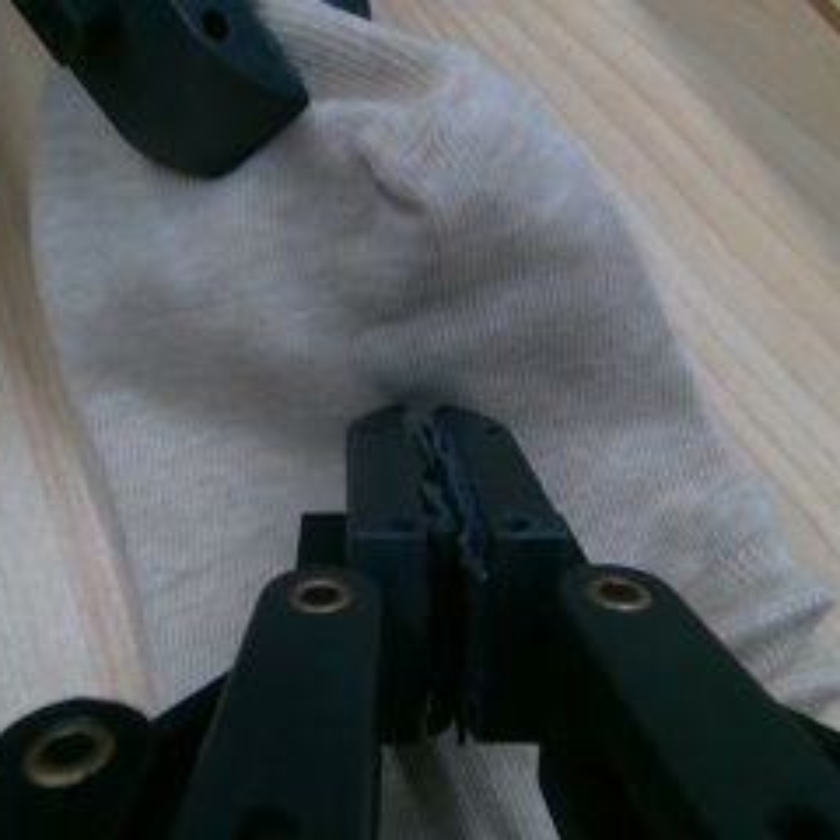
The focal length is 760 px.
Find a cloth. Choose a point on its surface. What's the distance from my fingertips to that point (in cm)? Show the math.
Where the fingertips would meet: pixel (415, 464), depth ~ 11.2 cm
Cloth: pixel (400, 267), depth ~ 8.7 cm
Forward = object depth - fingertip depth = 8.7 - 11.2 = -2.5 cm
Right of the fingertips ~ -0.4 cm
Down from the fingertips ~ -2.4 cm
Total distance = sqrt(forward**2 + right**2 + down**2) = sqrt((-2.5)**2 + (-0.4)**2 + (-2.4)**2) = 3.5 cm
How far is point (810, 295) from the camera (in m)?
0.137
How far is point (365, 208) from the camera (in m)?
0.085
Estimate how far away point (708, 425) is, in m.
0.101
